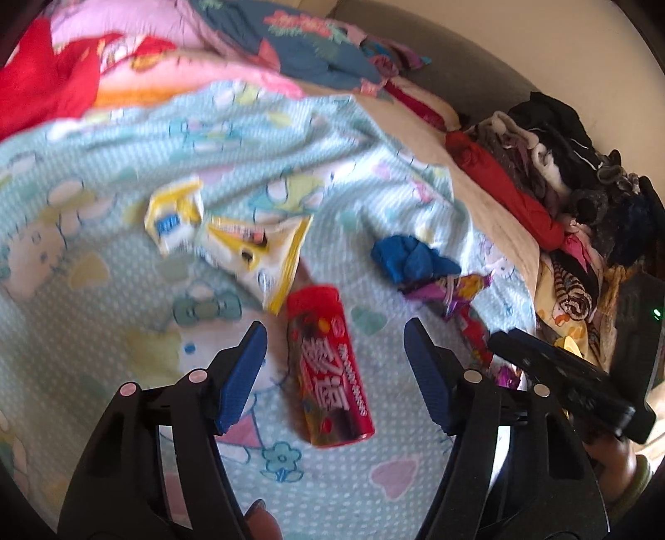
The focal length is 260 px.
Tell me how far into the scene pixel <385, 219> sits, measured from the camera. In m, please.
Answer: 0.265 m
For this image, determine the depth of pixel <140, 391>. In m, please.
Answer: 0.061 m
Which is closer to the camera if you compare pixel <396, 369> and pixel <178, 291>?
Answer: pixel <178, 291>
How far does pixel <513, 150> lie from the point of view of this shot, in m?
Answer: 0.644 m
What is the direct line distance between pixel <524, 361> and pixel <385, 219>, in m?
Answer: 0.192 m
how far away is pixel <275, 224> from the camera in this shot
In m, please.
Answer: 0.189 m
